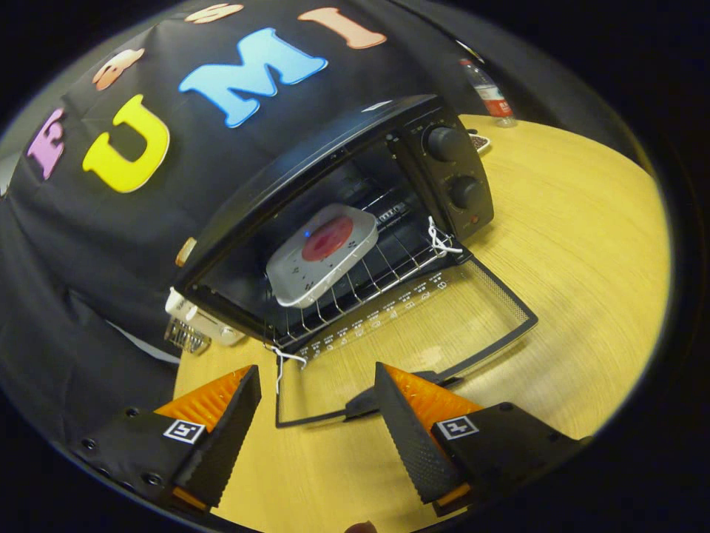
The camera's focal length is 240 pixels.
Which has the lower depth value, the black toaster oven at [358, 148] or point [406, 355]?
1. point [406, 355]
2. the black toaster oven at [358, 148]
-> 2
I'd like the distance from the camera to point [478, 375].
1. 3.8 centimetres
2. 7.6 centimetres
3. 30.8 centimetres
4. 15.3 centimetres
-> 4
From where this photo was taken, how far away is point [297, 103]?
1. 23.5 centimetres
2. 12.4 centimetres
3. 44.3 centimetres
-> 3
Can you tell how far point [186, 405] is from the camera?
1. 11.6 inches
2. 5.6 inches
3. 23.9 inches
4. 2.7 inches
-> 4
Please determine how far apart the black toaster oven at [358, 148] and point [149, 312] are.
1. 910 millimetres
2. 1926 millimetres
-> 1
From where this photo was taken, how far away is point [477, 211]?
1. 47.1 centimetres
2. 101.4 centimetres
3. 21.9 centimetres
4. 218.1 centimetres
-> 3
